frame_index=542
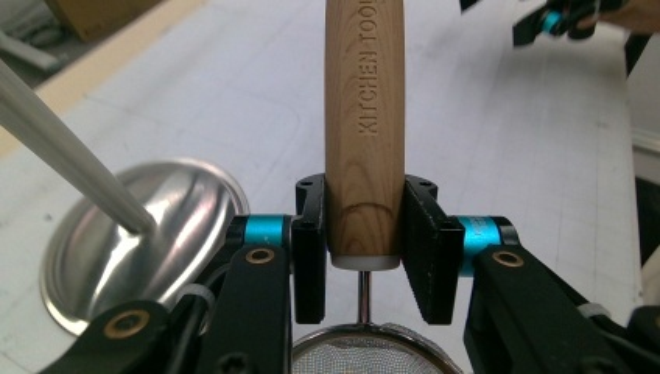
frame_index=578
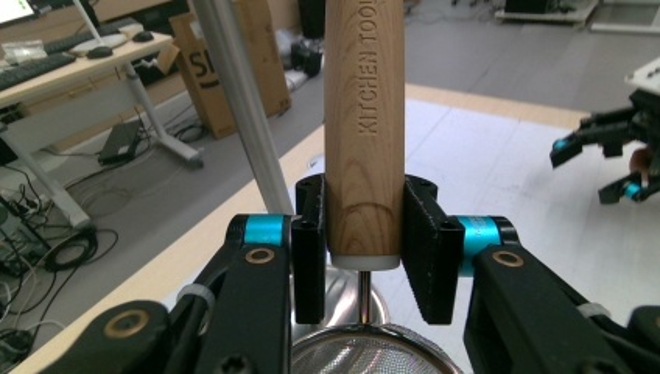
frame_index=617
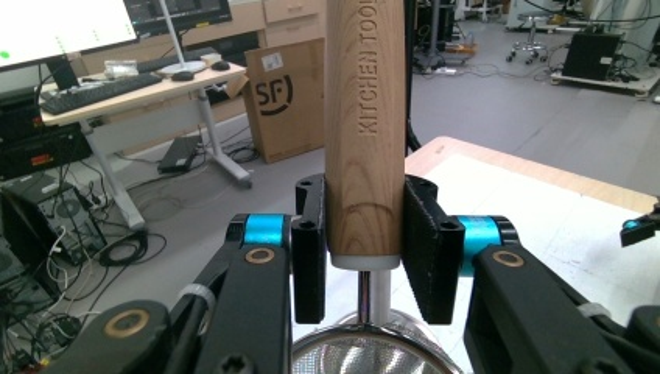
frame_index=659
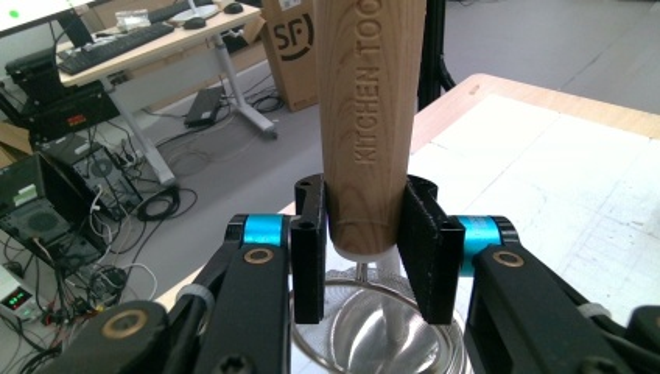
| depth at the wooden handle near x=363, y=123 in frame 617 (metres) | 0.091 |
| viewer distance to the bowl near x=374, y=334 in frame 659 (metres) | 0.350 |
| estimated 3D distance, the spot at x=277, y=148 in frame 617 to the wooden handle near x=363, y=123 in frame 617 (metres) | 1.991 |
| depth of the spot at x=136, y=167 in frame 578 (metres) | 1.827 |
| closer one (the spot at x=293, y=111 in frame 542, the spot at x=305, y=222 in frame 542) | spot at x=305, y=222 in frame 542 |
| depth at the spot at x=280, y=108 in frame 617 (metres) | 1.942 |
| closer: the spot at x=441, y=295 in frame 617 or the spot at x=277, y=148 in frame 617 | spot at x=441, y=295 in frame 617 |
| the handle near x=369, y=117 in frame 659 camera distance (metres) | 0.084 |
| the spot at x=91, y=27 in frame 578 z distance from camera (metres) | 1.371 |
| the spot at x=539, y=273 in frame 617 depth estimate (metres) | 0.064 |
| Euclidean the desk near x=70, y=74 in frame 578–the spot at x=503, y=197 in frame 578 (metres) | 1.421 |
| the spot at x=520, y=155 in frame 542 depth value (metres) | 0.290 |
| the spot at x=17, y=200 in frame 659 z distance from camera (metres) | 1.123 |
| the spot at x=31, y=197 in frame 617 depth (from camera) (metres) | 1.268 |
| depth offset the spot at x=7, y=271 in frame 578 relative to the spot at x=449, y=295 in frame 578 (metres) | 1.199 |
